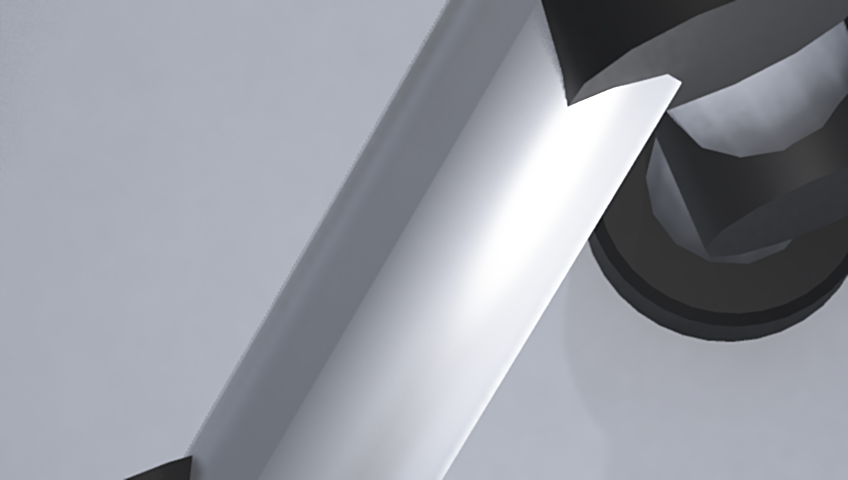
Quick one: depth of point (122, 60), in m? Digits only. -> 1.207
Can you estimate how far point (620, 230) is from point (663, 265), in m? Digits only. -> 0.020
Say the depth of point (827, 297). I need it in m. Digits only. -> 1.165
